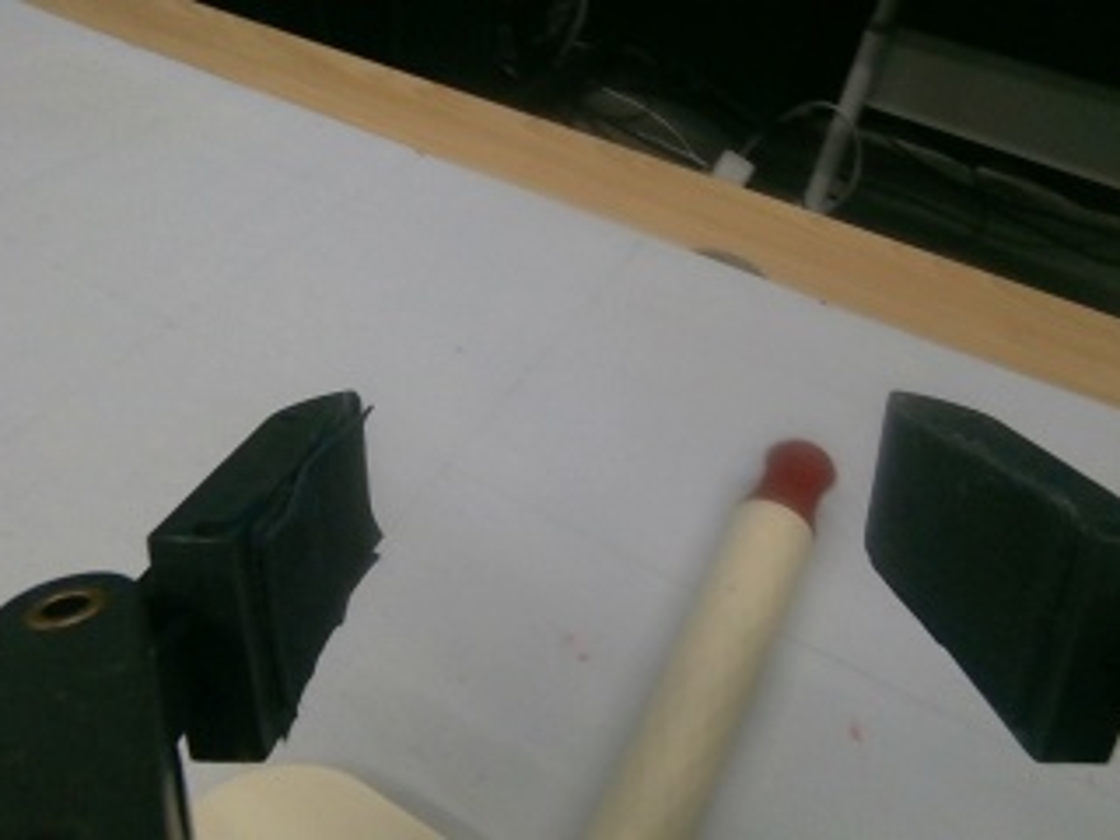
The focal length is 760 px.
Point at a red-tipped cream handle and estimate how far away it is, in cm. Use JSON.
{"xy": [670, 764], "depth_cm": 16.6}
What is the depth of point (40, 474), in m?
0.226
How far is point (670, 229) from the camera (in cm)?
37.0
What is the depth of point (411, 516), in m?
0.226
